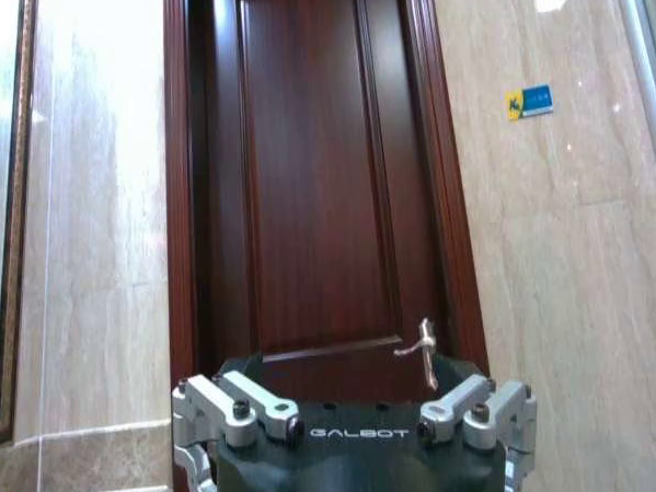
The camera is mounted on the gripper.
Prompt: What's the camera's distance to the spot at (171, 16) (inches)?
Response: Roughly 45.6 inches.

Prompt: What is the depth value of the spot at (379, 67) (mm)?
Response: The camera is 1168 millimeters from the spot at (379, 67).

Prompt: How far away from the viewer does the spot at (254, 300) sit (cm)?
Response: 110.1 centimeters or so.

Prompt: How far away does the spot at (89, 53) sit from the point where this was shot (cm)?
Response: Somewhere near 119.9 centimeters.

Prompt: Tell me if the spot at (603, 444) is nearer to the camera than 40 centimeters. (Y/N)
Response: N

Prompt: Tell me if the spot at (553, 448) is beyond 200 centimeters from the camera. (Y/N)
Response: N

